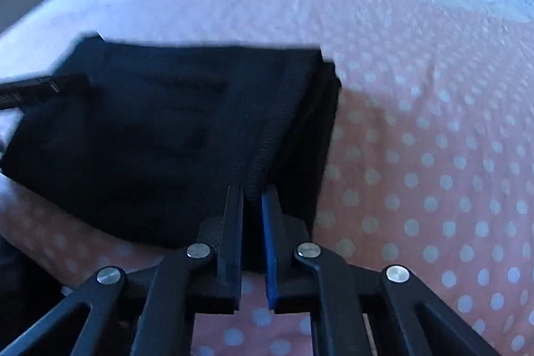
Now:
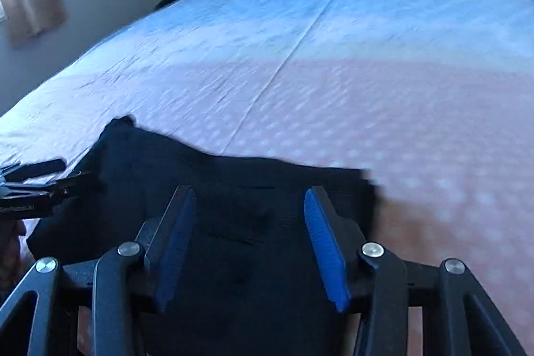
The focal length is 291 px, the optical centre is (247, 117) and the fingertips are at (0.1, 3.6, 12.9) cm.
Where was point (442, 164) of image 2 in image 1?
[399, 66]
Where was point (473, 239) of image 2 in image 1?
[433, 126]
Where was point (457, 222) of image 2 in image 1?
[416, 111]
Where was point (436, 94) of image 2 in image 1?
[394, 16]
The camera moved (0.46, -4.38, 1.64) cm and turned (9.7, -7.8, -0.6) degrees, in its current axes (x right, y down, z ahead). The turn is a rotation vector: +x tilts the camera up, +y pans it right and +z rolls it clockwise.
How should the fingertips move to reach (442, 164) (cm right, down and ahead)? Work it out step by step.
Match in image 1: (399, 66)
Lens distortion: too large to triangulate
Depth ≈ 19.2 cm
Right of the camera ≈ 15.6 cm
Down from the camera ≈ 3.7 cm
From the fingertips = (right, down, depth) − fingertips = (15.6, 3.7, 19.2) − (0.1, 3.6, 12.9) = (15.5, 0.1, 6.3) cm
Would closing now pinch that exact spot? no
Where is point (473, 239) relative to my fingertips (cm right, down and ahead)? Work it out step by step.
Match in image 1: (433, 126)
Lens distortion: too large to triangulate
Depth ≈ 13.3 cm
Right of the camera ≈ 14.7 cm
Down from the camera ≈ 7.9 cm
From the fingertips = (right, down, depth) − fingertips = (14.7, 7.9, 13.3) − (0.1, 3.6, 12.9) = (14.6, 4.3, 0.4) cm
Would closing now pinch that exact spot? no
